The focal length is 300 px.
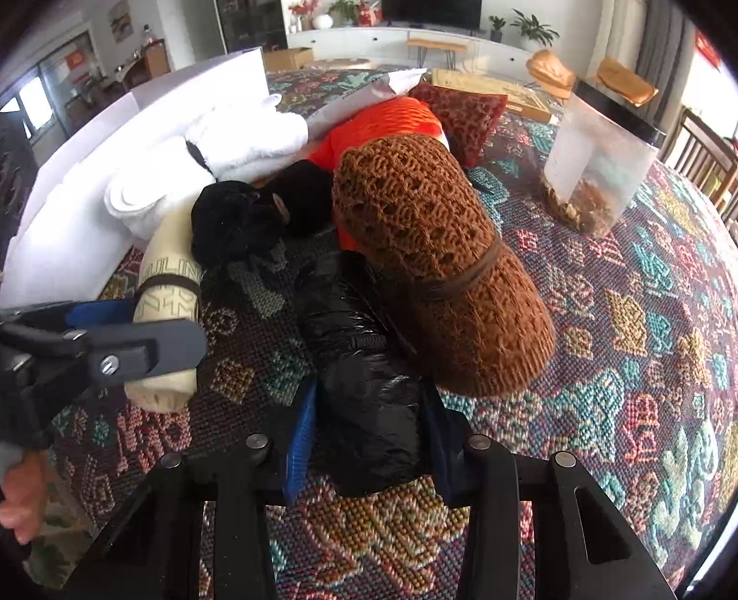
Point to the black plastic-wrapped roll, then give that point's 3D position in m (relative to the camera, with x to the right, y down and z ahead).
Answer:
(364,375), at (-0.002, 0.028, 0.106)

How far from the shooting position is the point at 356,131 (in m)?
0.187

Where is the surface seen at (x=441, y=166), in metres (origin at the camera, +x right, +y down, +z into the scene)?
(0.025, -0.047, 0.094)

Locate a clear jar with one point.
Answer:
(603, 160)

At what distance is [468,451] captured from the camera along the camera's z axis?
2.87 inches

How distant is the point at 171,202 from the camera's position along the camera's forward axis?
0.145 metres

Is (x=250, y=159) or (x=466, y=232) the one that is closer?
(x=466, y=232)

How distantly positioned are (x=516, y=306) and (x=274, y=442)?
0.091m

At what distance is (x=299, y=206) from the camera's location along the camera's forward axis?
17.3cm

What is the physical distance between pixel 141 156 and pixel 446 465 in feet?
0.764

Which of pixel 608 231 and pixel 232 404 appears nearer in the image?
pixel 232 404

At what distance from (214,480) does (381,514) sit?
81 millimetres

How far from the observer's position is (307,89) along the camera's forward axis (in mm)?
378

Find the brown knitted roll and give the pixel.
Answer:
(441, 261)

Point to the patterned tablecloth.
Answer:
(608,375)

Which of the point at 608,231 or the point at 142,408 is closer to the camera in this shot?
the point at 142,408

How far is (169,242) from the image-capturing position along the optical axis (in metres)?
0.128

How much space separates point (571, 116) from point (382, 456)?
0.252m

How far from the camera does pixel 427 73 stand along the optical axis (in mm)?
406

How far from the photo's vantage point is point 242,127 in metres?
0.159

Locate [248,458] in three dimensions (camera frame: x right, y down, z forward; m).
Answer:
(-0.033, 0.043, 0.067)
